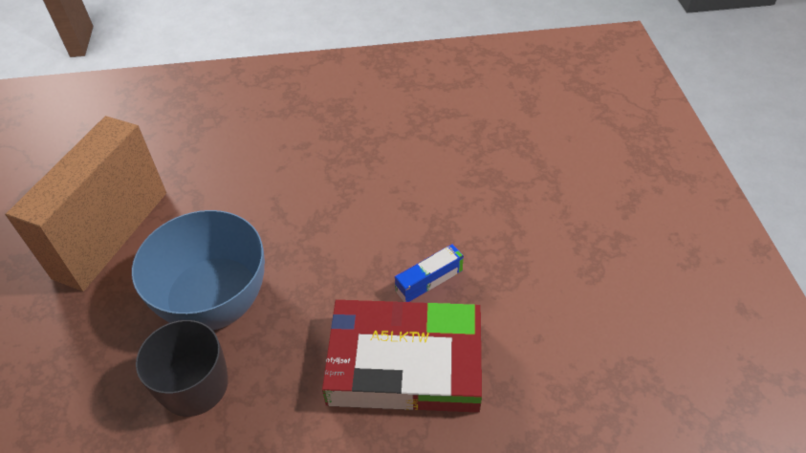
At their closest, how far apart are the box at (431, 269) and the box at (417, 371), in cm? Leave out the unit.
1.6
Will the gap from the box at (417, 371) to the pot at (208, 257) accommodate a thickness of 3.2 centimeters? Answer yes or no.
Yes
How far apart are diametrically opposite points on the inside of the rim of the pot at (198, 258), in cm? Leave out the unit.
11.0
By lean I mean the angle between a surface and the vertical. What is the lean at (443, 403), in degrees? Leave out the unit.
0
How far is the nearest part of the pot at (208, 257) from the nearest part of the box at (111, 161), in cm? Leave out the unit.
5.8
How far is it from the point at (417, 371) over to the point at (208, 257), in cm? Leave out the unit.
24.4
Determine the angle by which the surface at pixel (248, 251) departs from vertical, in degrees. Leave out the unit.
22
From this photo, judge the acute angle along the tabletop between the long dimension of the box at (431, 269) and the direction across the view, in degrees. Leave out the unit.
34
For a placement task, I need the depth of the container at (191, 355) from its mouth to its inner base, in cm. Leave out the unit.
4.8
